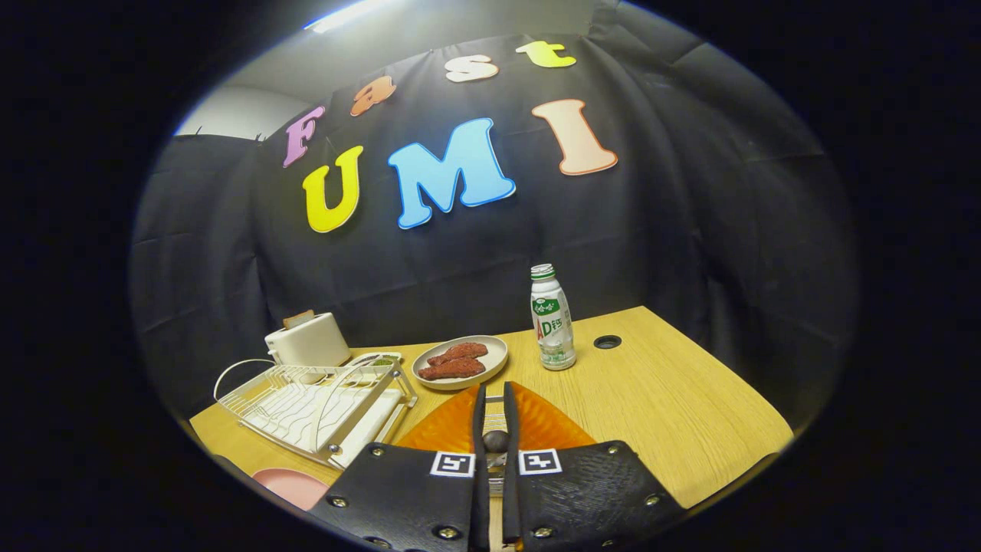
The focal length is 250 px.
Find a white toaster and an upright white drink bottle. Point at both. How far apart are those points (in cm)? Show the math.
White toaster: pixel (308, 341), depth ~ 49.6 cm
Upright white drink bottle: pixel (554, 318), depth ~ 38.3 cm
Gap across the image ~ 58.3 cm
Depth gap = 49.6 - 38.3 = 11.3 cm
Straight-line distance = sqrt(gap across the image**2 + depth gap**2) = sqrt(58.3**2 + 11.3**2) = 59.4 cm
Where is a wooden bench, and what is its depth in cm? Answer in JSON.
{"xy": [675, 399], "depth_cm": 22.9}
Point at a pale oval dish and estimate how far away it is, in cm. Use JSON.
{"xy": [490, 354], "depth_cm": 51.5}
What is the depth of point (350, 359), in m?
0.643
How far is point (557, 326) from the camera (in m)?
0.385
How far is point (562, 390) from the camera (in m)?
0.343
